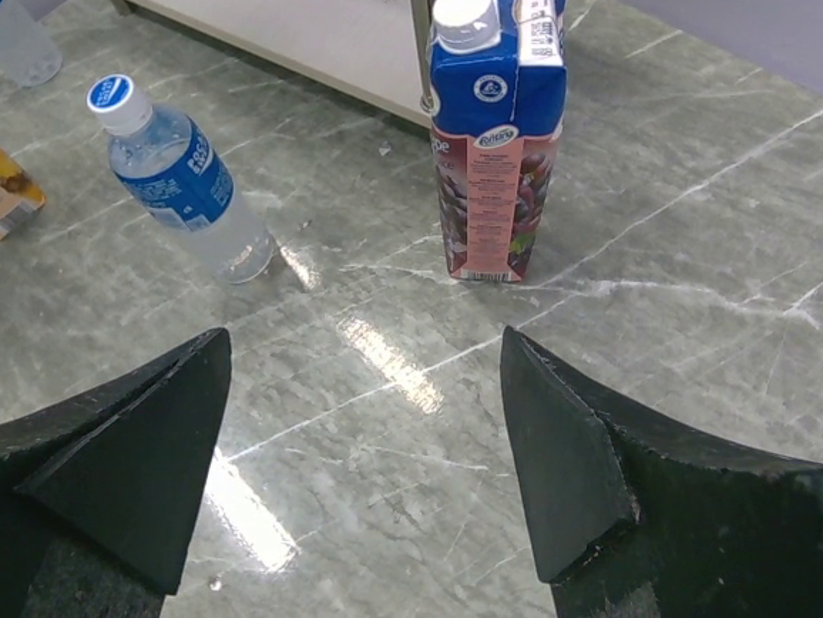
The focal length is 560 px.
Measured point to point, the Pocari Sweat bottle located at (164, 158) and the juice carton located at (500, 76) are 213 mm apart.
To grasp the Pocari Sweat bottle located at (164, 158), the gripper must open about 59 mm.
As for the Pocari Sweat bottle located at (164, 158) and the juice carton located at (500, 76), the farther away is the Pocari Sweat bottle.
